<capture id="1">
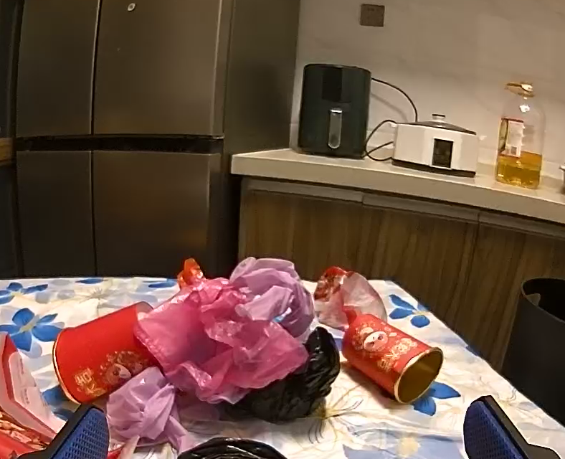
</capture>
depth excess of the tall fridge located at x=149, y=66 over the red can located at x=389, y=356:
63.0 centimetres.
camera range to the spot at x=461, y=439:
32.0 centimetres.
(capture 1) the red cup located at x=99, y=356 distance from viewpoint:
30.7 centimetres.
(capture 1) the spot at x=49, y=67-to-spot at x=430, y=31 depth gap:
33.9 centimetres.
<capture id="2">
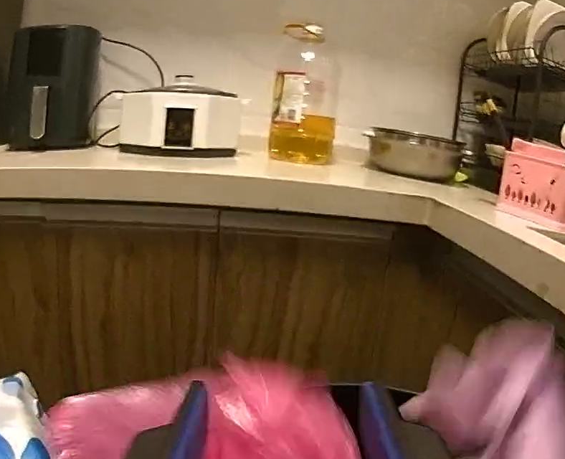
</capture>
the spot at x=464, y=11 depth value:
116.9 centimetres.
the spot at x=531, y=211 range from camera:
65.0 centimetres.
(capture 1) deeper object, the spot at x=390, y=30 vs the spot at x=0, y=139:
The spot at x=390, y=30.
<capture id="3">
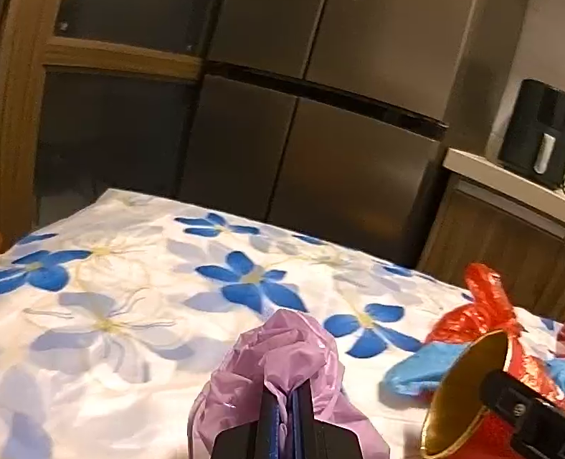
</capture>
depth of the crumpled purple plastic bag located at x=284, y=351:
12.3 centimetres.
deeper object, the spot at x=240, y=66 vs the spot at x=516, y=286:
The spot at x=240, y=66.
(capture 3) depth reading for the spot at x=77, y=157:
107.1 centimetres.
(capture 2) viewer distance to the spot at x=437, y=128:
125.5 centimetres.
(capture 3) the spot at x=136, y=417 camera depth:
19.8 centimetres.
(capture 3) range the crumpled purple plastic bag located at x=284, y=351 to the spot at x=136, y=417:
12.2 centimetres.
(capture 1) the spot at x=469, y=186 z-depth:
97.0 centimetres.
